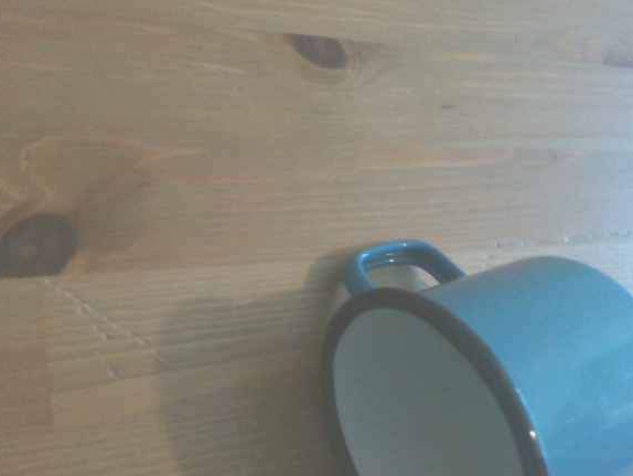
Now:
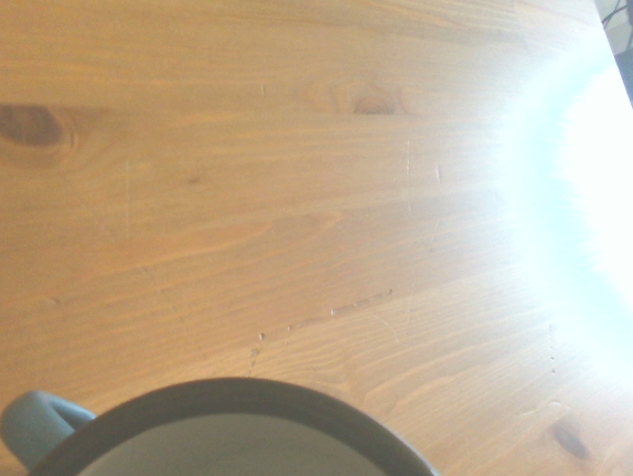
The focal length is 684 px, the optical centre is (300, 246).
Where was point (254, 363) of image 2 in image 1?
[488, 265]
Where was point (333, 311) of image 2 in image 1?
[567, 238]
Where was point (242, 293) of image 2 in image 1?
[481, 205]
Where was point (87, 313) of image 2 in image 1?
[356, 196]
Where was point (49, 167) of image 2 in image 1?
[336, 83]
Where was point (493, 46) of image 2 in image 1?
out of view
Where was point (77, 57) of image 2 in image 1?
[363, 2]
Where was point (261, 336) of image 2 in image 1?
[497, 245]
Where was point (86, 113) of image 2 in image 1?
[366, 45]
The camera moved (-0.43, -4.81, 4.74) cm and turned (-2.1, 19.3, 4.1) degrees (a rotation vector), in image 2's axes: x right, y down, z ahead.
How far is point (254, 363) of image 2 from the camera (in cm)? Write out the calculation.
In image 1: (488, 265)
Lens distortion: small
Without the rotation = (488, 265) rotated by (2.1, -19.3, -4.1) degrees = (253, 235)
Disparity in y = 235 - 363 = -128 px
Pixels from centre = 235 - 246 = -11 px
Depth = (focal length * move down - pixels from centre * move ahead) / disparity = (684 * (-4.81) - (-11) * 4.74) / (-128) = (-3290.04 - (-52.14)) / (-128) = -3237.9 / (-128) = 25.3 cm
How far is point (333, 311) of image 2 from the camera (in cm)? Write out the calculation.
In image 1: (567, 238)
Lens distortion: small
Without the rotation = (567, 238) rotated by (2.1, -19.3, -4.1) degrees = (323, 204)
Disparity in y = 204 - 311 = -107 px
Pixels from centre = 204 - 246 = -42 px
Depth = (focal length * move down - pixels from centre * move ahead) / disparity = (684 * (-4.81) - (-42) * 4.74) / (-107) = (-3290.04 - (-199.08)) / (-107) = -3090.96 / (-107) = 28.9 cm
